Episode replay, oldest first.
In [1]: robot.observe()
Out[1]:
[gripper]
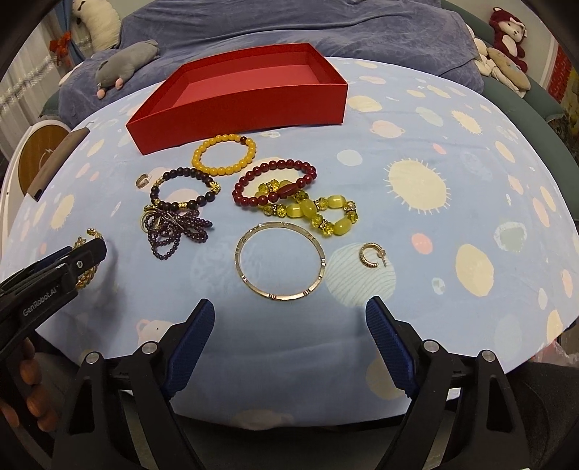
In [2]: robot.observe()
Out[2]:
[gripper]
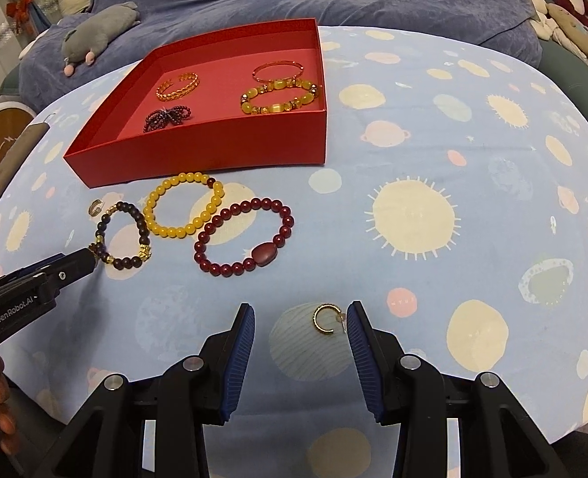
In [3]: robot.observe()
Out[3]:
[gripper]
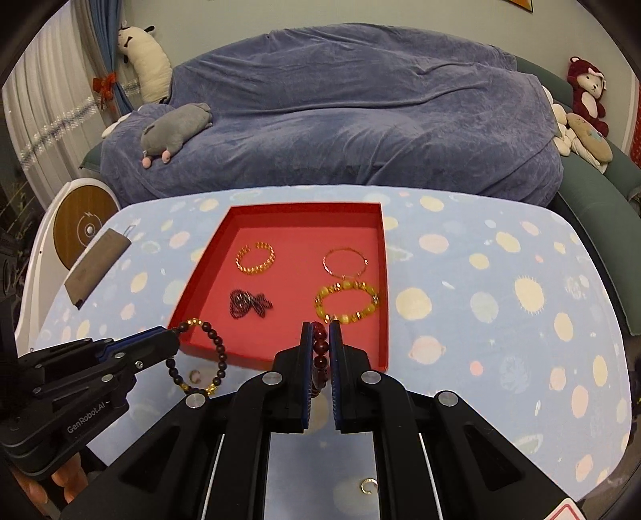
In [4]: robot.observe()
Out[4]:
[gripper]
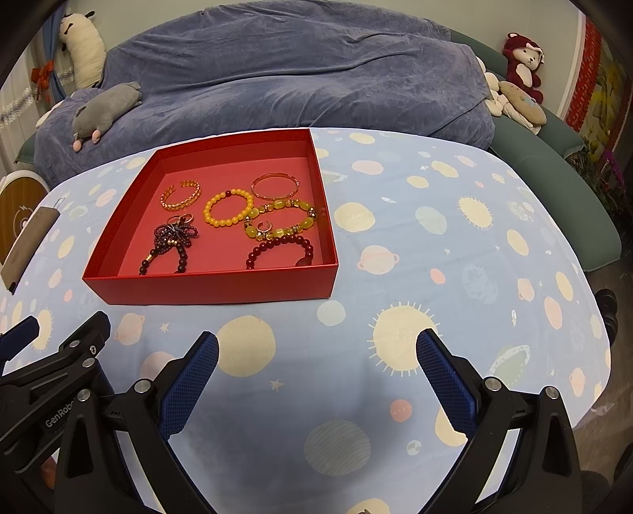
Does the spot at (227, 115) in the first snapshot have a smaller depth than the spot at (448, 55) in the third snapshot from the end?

Yes.

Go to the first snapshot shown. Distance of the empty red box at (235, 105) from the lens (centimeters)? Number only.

18.9

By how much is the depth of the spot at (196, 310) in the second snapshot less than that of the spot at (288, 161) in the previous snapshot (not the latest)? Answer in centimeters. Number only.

67.9

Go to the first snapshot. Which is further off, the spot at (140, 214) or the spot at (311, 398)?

spot at (140, 214)

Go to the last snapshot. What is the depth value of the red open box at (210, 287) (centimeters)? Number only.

18.1

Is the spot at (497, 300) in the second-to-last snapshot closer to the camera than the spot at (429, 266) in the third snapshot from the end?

No.

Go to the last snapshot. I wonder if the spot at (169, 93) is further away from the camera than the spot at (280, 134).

Yes.

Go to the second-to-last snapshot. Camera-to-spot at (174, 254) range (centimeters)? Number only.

40.1

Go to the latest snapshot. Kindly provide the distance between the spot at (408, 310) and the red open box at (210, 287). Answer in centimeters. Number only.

17.3

